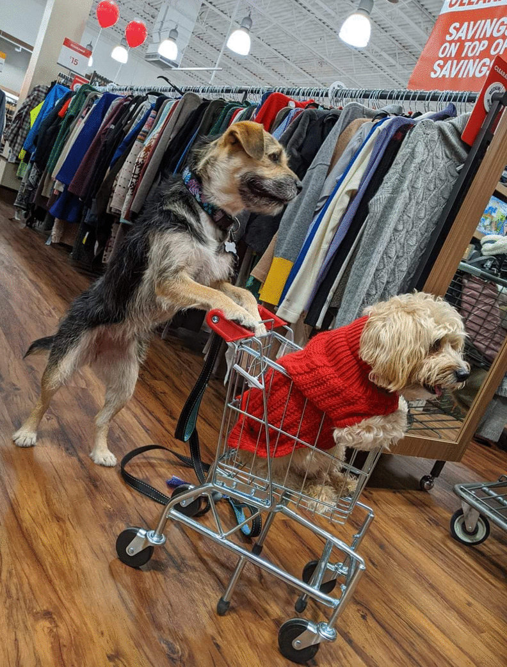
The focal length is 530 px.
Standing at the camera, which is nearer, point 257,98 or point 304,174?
point 304,174

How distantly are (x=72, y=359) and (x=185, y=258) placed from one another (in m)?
0.57

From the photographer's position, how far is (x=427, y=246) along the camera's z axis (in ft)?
8.46

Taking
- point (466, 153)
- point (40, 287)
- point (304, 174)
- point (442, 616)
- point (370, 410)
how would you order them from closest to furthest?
point (370, 410) < point (442, 616) < point (466, 153) < point (304, 174) < point (40, 287)

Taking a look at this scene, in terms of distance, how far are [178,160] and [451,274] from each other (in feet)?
7.11

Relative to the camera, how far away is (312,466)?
1.55 metres

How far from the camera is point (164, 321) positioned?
6.63ft

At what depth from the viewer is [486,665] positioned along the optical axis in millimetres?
1691

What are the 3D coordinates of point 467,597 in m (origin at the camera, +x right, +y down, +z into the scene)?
(0.83, 1.02, 2.07)

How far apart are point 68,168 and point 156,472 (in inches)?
143

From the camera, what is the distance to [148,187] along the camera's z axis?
390 centimetres

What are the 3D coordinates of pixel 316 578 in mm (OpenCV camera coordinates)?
(186, 724, 1573)

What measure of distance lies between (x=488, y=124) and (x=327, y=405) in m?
1.74

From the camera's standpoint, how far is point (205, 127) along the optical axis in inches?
144

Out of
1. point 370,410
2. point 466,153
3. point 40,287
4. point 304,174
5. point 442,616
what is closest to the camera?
point 370,410

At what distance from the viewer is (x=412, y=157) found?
2.48m

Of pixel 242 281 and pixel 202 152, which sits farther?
pixel 242 281

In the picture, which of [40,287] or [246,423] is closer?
[246,423]

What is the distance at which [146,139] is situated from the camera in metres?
4.18

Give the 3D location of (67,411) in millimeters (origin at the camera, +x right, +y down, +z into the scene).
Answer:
(-834, 349, 2395)

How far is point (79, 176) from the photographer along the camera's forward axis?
463cm

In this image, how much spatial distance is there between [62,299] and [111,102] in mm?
2104

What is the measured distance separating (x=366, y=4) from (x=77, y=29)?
430cm
